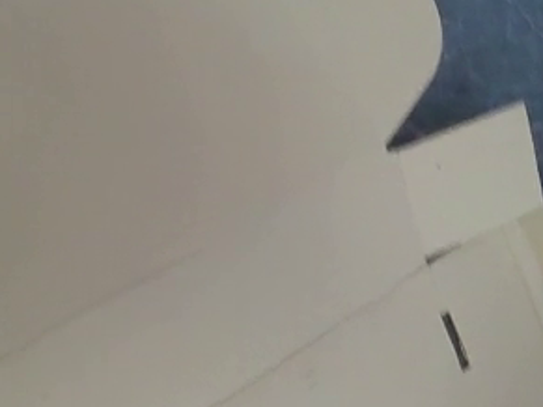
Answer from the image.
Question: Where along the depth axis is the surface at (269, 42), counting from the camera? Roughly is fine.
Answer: 22 centimetres

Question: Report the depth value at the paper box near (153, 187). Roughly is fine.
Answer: 19 centimetres

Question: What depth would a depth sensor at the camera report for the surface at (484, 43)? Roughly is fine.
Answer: 28 centimetres

